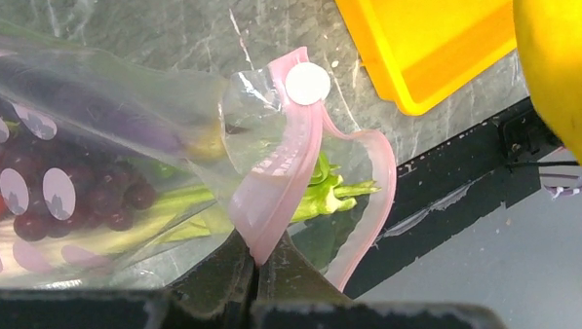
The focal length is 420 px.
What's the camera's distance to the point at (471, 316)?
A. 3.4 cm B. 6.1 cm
A

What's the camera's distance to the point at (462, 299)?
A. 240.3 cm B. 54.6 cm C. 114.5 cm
B

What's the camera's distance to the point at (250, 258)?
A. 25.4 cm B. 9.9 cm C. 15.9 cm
B

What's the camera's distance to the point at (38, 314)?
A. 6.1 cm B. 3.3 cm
B

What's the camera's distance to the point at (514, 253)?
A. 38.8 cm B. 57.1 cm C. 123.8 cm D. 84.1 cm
B

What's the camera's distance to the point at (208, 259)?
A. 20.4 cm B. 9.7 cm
B

